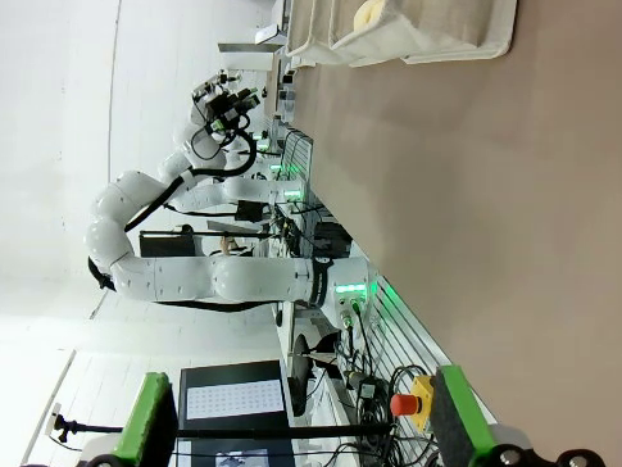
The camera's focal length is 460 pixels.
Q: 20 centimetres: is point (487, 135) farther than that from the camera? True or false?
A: true
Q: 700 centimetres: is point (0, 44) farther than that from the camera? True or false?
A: false
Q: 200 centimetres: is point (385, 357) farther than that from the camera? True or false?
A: false
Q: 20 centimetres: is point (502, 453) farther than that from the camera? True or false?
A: false
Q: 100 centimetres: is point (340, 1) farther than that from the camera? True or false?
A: false
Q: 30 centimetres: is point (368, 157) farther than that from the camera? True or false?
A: true
